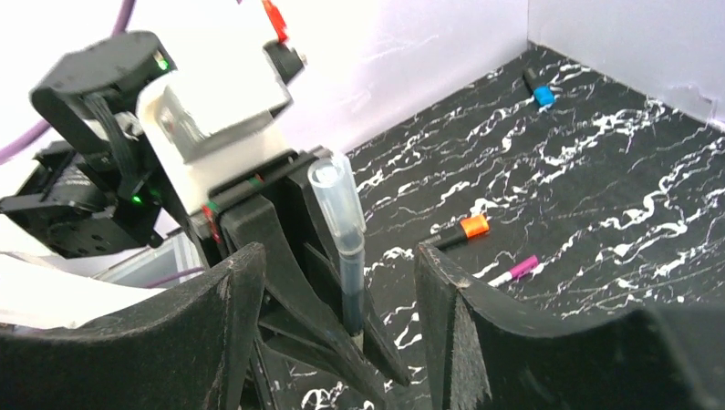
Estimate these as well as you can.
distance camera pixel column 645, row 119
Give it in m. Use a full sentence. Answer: The estimated depth of pixel column 645, row 119 from the camera is 0.619 metres.
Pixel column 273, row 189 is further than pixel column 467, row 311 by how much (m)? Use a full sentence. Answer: The depth offset of pixel column 273, row 189 relative to pixel column 467, row 311 is 0.103 metres.
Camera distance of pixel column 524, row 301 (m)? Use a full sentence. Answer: The z-distance from the camera to pixel column 524, row 301 is 0.495 metres.
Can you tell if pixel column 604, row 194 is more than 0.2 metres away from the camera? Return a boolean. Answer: true
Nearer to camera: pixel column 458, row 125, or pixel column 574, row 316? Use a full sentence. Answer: Pixel column 458, row 125 and pixel column 574, row 316 differ in depth, and the closer of them is pixel column 574, row 316.
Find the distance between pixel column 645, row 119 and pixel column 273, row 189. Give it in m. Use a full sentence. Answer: Measured point to point, pixel column 645, row 119 and pixel column 273, row 189 are 0.665 metres apart.
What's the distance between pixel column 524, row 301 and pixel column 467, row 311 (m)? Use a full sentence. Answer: The distance separating pixel column 524, row 301 and pixel column 467, row 311 is roughly 0.462 metres.
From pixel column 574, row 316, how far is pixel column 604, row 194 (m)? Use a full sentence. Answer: A straight line from pixel column 574, row 316 to pixel column 604, row 194 would be 0.195 metres long.
